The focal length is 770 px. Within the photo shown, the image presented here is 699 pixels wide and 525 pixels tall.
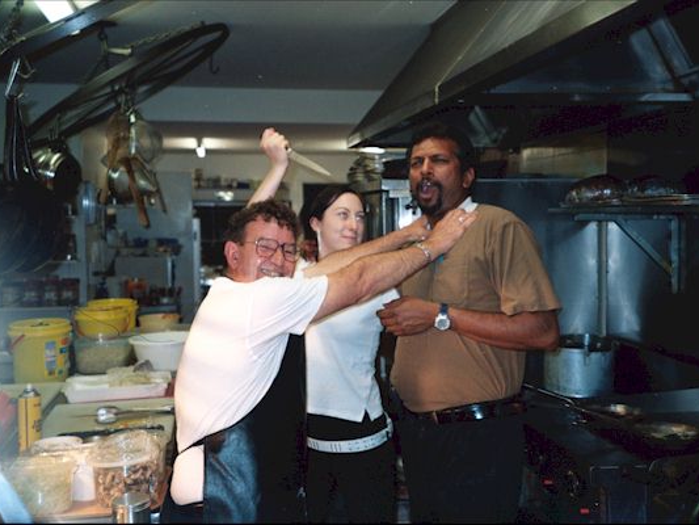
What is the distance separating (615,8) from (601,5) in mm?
74

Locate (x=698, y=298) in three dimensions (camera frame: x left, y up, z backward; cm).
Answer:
(-143, -15, -314)

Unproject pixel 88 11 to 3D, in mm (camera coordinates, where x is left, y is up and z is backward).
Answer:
(1136, 1094, -3349)

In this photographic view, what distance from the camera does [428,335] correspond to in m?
2.28

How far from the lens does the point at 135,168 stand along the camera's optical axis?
4.45 metres

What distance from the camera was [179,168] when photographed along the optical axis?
37.6ft

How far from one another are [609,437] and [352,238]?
1055mm

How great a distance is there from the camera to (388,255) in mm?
1995

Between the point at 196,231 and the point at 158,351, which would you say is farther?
the point at 196,231

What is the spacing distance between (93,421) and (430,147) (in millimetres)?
1446

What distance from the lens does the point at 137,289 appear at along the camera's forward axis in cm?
661

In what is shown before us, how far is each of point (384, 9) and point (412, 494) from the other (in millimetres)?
2729

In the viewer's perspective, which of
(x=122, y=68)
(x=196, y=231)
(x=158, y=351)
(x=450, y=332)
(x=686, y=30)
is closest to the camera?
(x=450, y=332)

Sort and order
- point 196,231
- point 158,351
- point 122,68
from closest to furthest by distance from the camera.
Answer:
point 158,351
point 122,68
point 196,231

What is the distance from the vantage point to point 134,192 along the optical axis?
4.06 m

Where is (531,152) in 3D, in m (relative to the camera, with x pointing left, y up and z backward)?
(-1.09, 0.65, -4.58)

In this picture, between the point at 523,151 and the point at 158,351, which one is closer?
the point at 158,351

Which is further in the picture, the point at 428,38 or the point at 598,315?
the point at 428,38

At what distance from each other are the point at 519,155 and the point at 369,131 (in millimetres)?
1128

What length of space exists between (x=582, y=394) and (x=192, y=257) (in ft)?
18.9

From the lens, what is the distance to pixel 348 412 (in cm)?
234

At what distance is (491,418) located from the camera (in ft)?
7.17

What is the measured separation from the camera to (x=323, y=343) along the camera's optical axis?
2.39 metres
